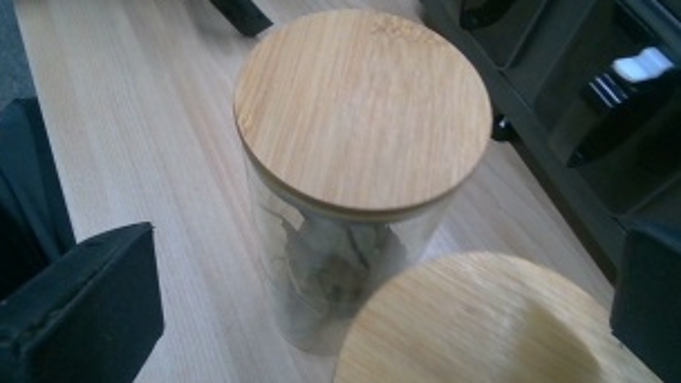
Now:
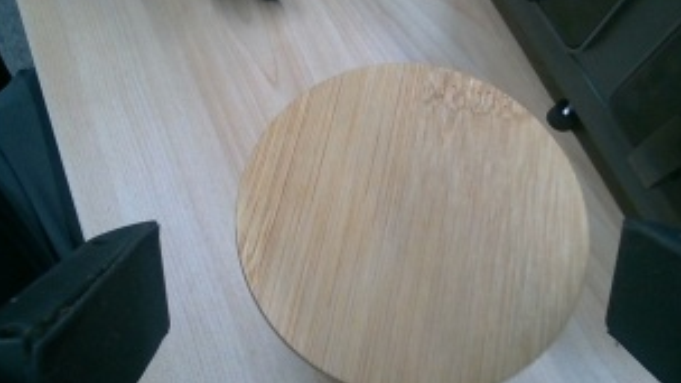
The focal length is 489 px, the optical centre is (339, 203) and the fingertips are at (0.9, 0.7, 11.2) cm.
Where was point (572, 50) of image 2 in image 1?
[500, 68]
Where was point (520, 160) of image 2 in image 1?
[441, 69]
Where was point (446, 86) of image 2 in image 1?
[387, 23]
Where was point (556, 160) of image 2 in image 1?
[466, 69]
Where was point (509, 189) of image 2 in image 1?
[433, 85]
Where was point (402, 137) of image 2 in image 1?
[355, 52]
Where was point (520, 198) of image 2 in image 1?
[441, 90]
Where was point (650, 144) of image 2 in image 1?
[561, 126]
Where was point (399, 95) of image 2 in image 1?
[353, 27]
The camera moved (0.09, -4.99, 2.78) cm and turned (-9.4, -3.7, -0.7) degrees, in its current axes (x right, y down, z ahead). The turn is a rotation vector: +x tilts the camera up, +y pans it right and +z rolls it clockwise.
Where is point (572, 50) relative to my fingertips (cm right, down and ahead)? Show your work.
Match in image 1: (500, 68)
Lens distortion: small
With the camera's turn undone = (500, 68) rotated by (9.4, 3.7, 0.7) degrees = (550, -26)
Parallax in y = -26 - 50 = -76 px
Pixels from centre = -26 - 203 = -229 px
Depth = (focal length * move down - pixels from centre * move ahead) / parallax = (489 * (-4.99) - (-229) * 2.78) / (-76) = (-2440.11 - (-636.62)) / (-76) = -1803.49 / (-76) = 23.7 cm
Right of the camera = (x - centre x) * depth / focal length = (572 - 339) * 23.7 / 489 = 11.3 cm
Down from the camera = (y - centre y) * depth / focal length = (50 - 203) * 23.7 / 489 = -7.4 cm
Offset = (right, down, depth) - fingertips = (11.3, -7.4, 23.7) - (0.9, 0.7, 11.2) = (10.4, -8.1, 12.5) cm
Between the fingers? no
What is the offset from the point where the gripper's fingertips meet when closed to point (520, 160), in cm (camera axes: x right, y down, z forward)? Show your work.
Match in image 1: (441, 69)
Lens distortion: small
With the camera's turn undone = (441, 69) rotated by (9.4, 3.7, 0.7) degrees = (484, -24)
Parallax in y = -24 - 160 = -184 px
Pixels from centre = -24 - 203 = -227 px
Depth = (focal length * move down - pixels from centre * move ahead) / parallax = (489 * (-4.99) - (-227) * 2.78) / (-184) = (-2440.11 - (-631.06)) / (-184) = -1809.05 / (-184) = 9.8 cm
Right of the camera = (x - centre x) * depth / focal length = (520 - 339) * 9.8 / 489 = 3.6 cm
Down from the camera = (y - centre y) * depth / focal length = (160 - 203) * 9.8 / 489 = -0.9 cm
Offset = (right, down, depth) - fingertips = (3.6, -0.9, 9.8) - (0.9, 0.7, 11.2) = (2.7, -1.6, -1.4) cm
Between the fingers? no
